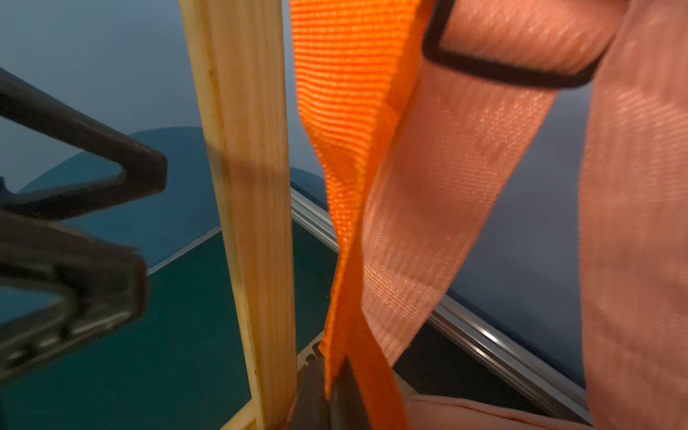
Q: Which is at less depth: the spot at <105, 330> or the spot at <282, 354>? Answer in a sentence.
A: For the spot at <105, 330> versus the spot at <282, 354>, closer to the camera is the spot at <105, 330>.
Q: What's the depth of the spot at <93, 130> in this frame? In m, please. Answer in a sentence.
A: In this image, the depth of the spot at <93, 130> is roughly 0.10 m.
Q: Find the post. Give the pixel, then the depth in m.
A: <239, 100>, 0.16 m
